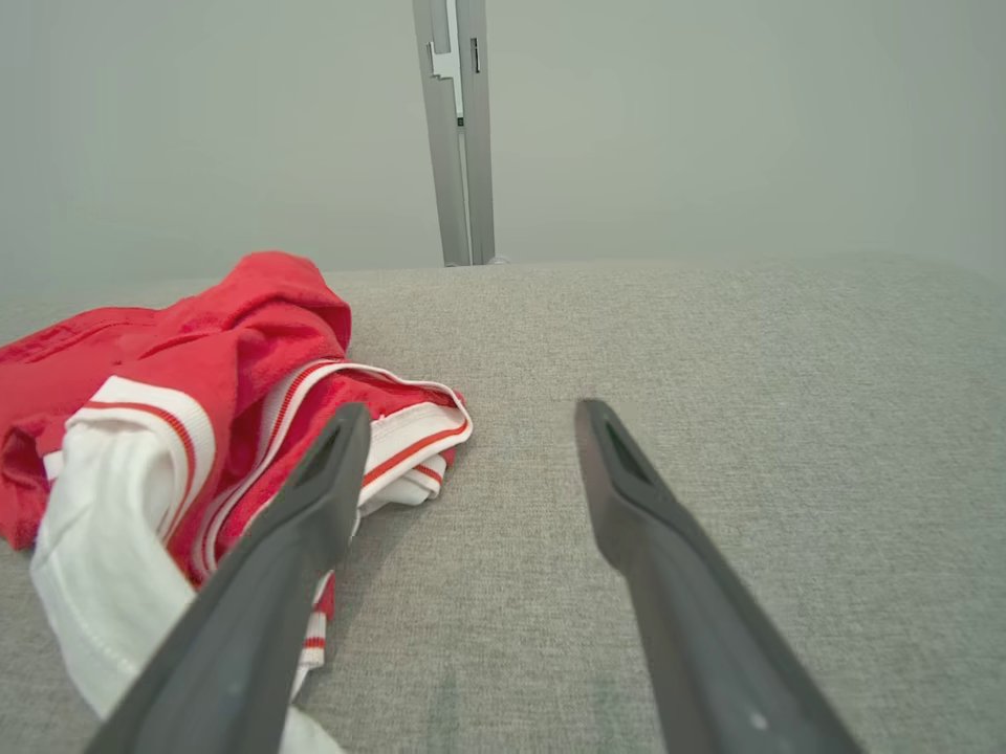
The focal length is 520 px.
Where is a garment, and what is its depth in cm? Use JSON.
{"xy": [181, 398], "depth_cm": 15.5}
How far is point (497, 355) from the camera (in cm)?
29.4
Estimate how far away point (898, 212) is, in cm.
63.0
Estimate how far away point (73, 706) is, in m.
0.163
